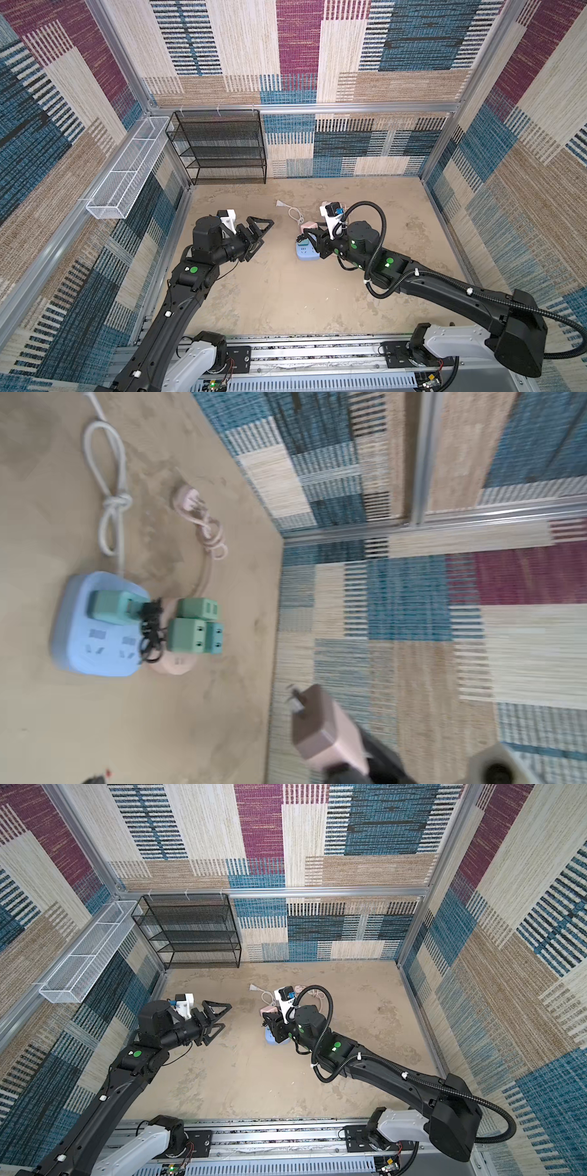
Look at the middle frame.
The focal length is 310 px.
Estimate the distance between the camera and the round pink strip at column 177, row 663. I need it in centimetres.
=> 42.2
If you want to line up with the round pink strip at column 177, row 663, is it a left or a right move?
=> left
